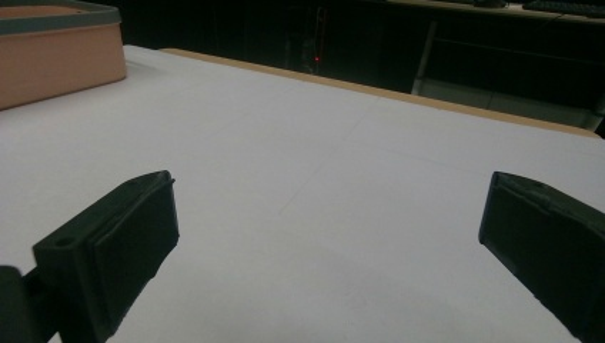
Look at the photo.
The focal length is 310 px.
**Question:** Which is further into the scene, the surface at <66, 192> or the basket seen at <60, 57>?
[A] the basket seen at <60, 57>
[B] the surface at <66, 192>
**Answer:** A

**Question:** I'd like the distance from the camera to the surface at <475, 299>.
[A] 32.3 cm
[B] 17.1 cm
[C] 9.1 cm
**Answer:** B

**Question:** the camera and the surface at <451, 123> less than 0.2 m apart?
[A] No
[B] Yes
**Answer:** A

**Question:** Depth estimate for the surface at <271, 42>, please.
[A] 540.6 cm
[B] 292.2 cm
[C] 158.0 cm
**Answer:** C

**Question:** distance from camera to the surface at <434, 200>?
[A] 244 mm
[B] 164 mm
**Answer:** A

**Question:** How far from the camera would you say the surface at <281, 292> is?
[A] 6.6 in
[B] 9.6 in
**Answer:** A

